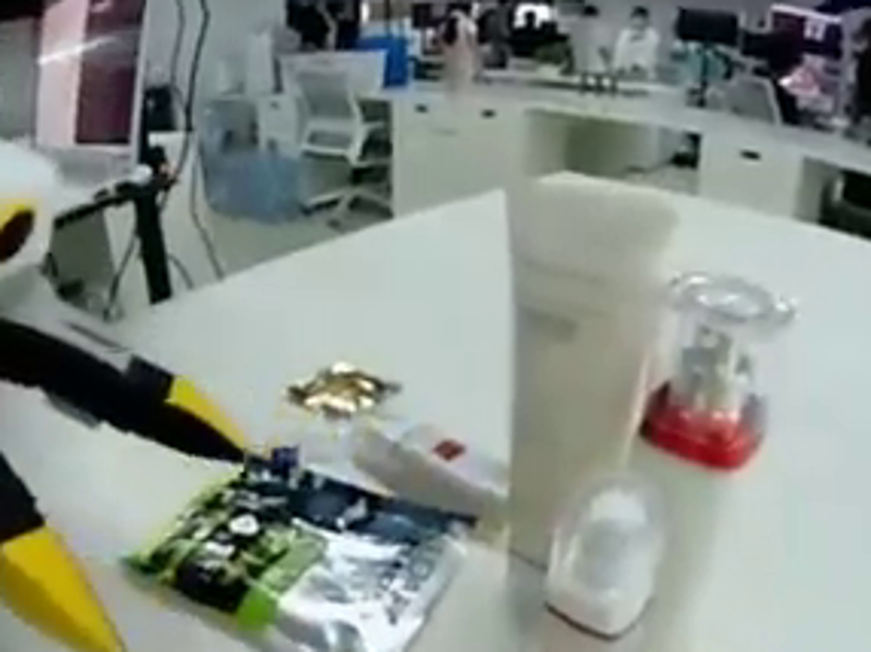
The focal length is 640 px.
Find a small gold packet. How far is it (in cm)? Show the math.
Position in the image: (339, 391)
Endpoints: (284, 391), (397, 391)
Apparent size = 397 - 284 = 113 px
Physical size: about 8.3 cm
Distance = focal length * physical size / apparent size = 640 * 8.3 / 113 = 47.0 cm
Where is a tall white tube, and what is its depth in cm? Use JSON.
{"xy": [574, 400], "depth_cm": 22.3}
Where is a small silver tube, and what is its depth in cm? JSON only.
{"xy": [427, 467], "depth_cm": 33.9}
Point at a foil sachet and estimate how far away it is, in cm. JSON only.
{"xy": [306, 562], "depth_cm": 30.1}
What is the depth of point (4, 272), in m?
0.178
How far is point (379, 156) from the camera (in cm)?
333.0
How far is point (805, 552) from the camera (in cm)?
31.1
